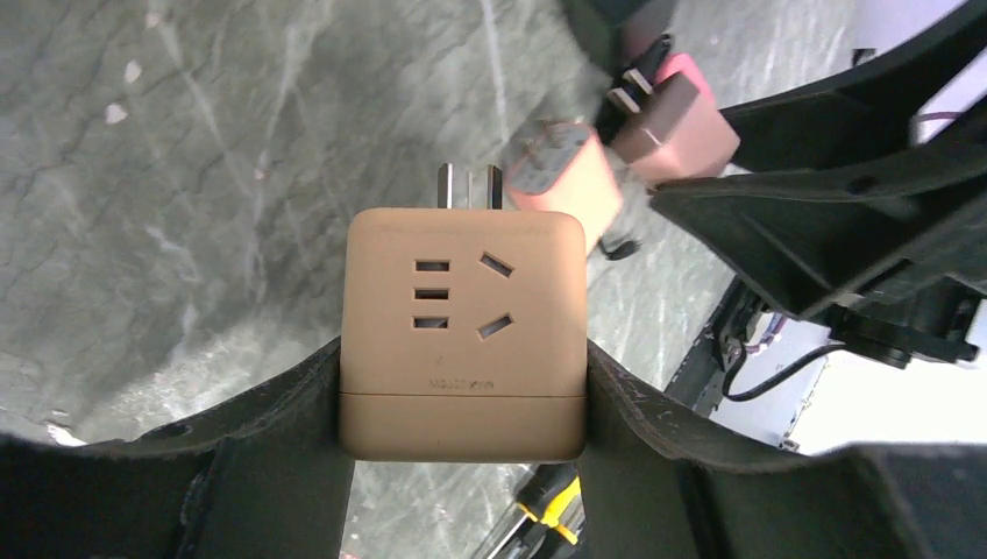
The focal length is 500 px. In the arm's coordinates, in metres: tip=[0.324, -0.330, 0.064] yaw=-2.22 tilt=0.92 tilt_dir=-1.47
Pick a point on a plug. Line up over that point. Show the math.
Plug: at (560, 177)
Going straight down, the gripper lands at: (377, 296)
Offset right in the image ≈ 0.068 m
Offset up in the image ≈ 0.041 m
Image right, in the arm's axes = (cos(yaw), sin(yaw)) = (cos(-2.22), sin(-2.22)) = (-0.605, -0.797)
Image up, in the arm's axes = (-sin(yaw), cos(yaw)) = (0.797, -0.605)
Move = offset right · image right + offset up · image up = 0.068 · (-0.605, -0.797) + 0.041 · (0.797, -0.605) = (-0.008, -0.079) m
Target = tip + move = (0.324, -0.330) + (-0.008, -0.079) = (0.316, -0.409) m
Length of the move = √((-0.008)² + (-0.079)²) = 0.079 m
Lined up to begin with (within 0.02 m)? 0.079 ≥ 0.02, so no
